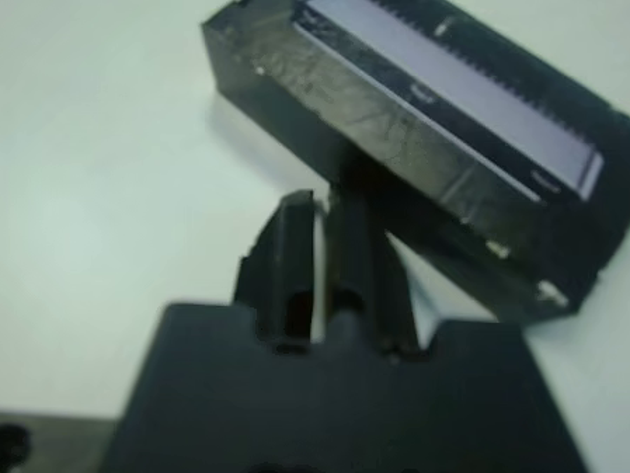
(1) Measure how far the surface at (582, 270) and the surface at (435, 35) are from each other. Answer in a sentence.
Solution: My estimate is 67 millimetres.
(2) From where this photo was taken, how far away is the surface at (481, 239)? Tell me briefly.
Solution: Approximately 89 millimetres.
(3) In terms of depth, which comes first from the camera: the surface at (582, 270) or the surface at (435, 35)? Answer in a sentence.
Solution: The surface at (582, 270) sits closer.
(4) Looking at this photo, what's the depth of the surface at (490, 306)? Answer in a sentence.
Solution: I'd estimate 105 millimetres.
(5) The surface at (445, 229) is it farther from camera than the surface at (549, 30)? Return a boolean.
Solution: False
